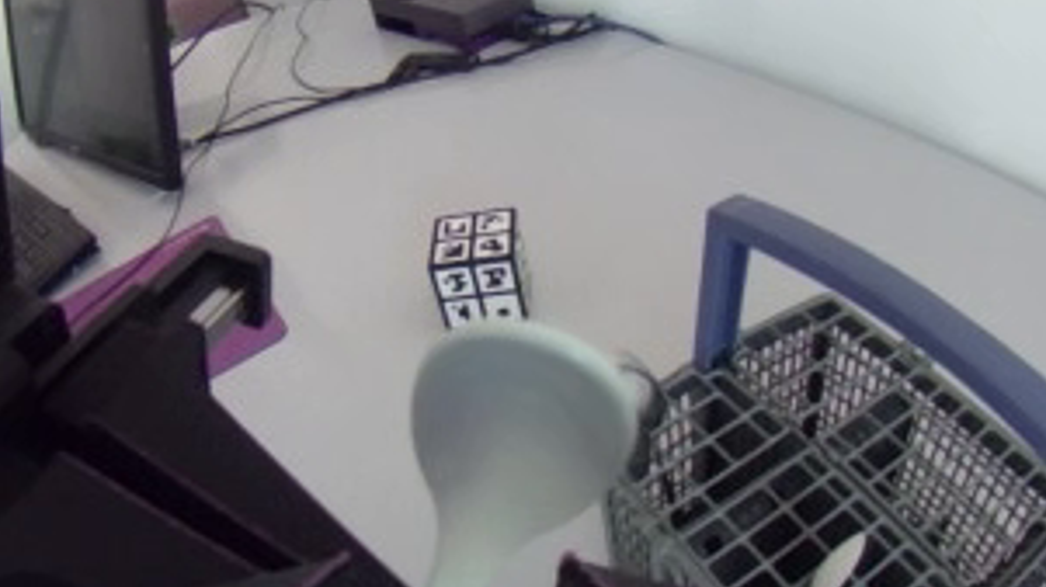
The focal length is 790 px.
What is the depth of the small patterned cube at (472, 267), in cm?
53.8
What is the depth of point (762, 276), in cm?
54.4
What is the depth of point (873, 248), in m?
0.541
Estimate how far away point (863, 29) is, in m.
0.629
